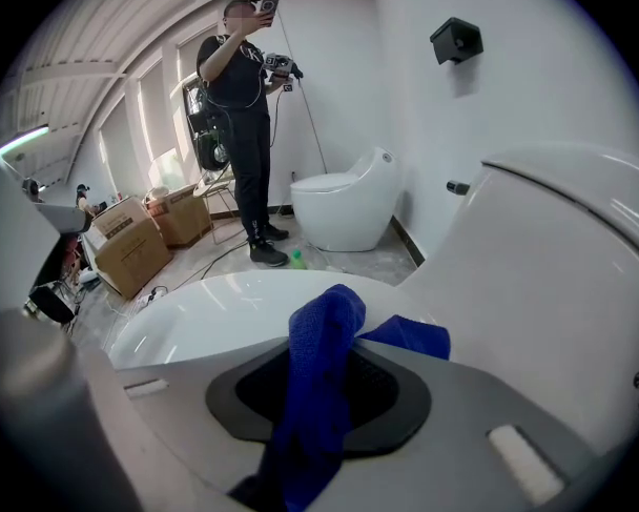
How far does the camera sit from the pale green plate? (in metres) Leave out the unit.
Not in frame.
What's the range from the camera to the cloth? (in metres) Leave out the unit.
0.081
